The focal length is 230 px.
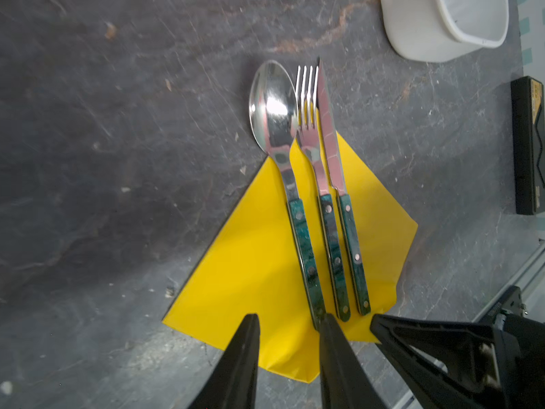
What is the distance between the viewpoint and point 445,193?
305mm

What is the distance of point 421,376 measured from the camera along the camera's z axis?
0.140m

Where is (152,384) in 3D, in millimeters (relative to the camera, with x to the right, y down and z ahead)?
(-77, 109, 157)

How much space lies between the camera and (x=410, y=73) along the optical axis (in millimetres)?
271

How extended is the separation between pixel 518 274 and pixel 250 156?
0.584 metres

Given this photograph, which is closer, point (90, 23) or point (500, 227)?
point (90, 23)

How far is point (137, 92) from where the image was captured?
5.91 inches

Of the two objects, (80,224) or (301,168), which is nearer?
(80,224)

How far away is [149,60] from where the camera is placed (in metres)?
0.152

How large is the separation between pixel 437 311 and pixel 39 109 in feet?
1.404

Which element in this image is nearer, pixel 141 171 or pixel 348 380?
pixel 348 380

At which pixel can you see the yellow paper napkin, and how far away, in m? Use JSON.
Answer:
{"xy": [250, 270], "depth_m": 0.182}

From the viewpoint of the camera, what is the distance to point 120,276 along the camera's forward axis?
14.8 cm

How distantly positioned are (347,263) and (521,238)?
0.478 metres

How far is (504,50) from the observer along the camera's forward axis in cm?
39.8

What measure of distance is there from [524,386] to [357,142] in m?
0.199

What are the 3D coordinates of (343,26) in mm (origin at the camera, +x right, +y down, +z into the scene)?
(73, -170, 222)

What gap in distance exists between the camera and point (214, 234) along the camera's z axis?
0.563 ft
